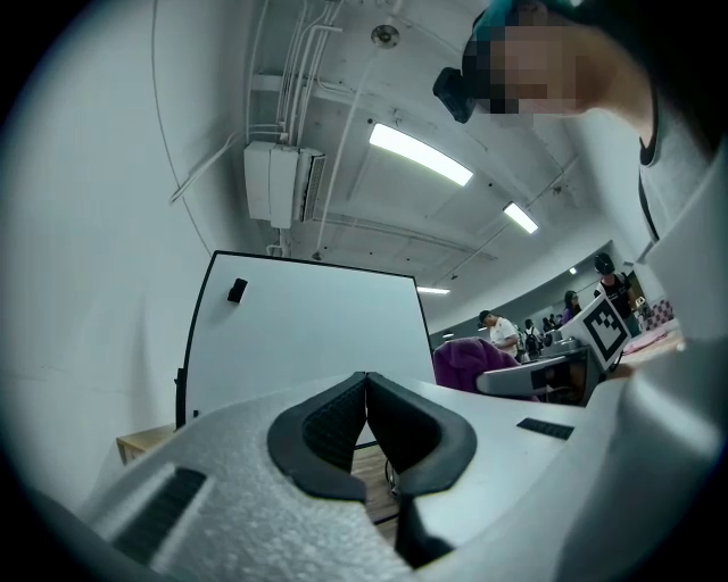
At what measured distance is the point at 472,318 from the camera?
4656mm

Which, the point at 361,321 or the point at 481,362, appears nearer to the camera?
the point at 481,362

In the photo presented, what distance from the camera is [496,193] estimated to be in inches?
88.90

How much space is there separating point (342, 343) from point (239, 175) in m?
2.193

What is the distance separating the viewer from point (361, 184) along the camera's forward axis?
217.2 centimetres

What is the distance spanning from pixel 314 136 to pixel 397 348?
2264 millimetres

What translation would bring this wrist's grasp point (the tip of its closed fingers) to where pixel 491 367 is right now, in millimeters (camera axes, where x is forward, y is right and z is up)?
(50, 140, -41)

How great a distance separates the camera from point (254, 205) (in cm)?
161.3

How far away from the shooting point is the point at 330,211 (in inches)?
100.50

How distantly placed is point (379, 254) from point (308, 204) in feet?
7.402

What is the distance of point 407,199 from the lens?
8.002 feet

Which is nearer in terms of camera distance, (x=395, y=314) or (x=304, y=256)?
(x=395, y=314)

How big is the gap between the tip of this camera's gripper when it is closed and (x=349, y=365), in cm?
67.1

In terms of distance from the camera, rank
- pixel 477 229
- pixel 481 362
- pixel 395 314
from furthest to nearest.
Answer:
pixel 477 229 > pixel 395 314 > pixel 481 362

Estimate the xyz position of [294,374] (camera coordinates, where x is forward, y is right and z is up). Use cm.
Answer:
(60.7, -27.7, -35.1)

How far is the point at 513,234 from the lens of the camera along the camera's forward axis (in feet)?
10.293

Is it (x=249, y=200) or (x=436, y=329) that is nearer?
(x=249, y=200)

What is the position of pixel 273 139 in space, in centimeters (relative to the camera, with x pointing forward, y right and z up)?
(126.9, -89.9, 147.1)

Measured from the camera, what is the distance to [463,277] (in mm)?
4918

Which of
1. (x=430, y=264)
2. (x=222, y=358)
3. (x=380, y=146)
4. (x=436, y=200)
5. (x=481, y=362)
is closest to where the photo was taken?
(x=481, y=362)

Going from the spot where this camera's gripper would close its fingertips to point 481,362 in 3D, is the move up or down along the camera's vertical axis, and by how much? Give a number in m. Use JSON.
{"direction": "down", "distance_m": 0.032}

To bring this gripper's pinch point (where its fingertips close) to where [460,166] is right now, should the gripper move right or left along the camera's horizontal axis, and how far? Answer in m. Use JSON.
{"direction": "right", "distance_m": 0.972}

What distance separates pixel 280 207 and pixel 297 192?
0.258 meters

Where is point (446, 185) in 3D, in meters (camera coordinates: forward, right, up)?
(2.206, 1.238, 1.513)

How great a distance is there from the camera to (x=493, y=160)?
5.557 feet

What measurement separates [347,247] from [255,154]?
2483mm

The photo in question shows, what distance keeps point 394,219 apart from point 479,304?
3756 millimetres
